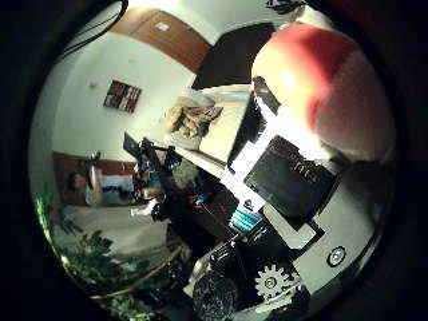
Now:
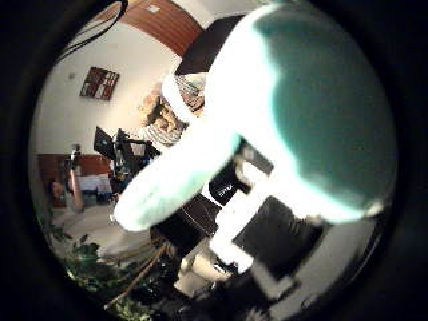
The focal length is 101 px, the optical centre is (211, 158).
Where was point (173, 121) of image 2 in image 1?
[194, 128]
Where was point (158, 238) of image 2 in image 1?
[174, 241]
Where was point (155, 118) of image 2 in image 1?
[179, 126]
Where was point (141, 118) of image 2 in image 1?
[166, 126]
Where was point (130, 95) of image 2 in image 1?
[152, 109]
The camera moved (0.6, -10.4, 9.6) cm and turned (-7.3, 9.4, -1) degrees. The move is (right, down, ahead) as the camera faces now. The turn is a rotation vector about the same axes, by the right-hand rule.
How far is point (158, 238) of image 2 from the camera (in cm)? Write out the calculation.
Same point in image 1: (174, 241)
Lens distortion: too large to triangulate
Estimated depth ≈ 104.3 cm
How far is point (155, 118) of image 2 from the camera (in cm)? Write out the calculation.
Same point in image 1: (179, 126)
Lens distortion: too large to triangulate
Estimated depth ≈ 72.3 cm
